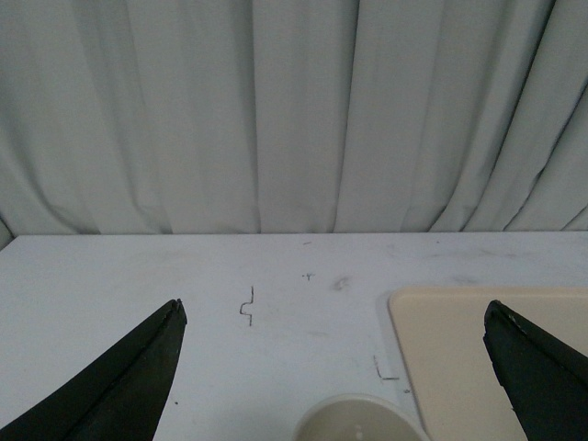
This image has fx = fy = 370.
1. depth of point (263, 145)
Along the camera's viewing axis, point (263, 145) is 0.490 m out.
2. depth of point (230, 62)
Along the camera's viewing axis, point (230, 62) is 0.433 m out.
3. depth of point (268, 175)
Along the camera's viewing axis, point (268, 175) is 0.521 m out.
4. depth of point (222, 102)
Along the camera's viewing axis, point (222, 102) is 0.459 m out.
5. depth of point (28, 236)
Along the camera's viewing axis, point (28, 236) is 0.605 m out.
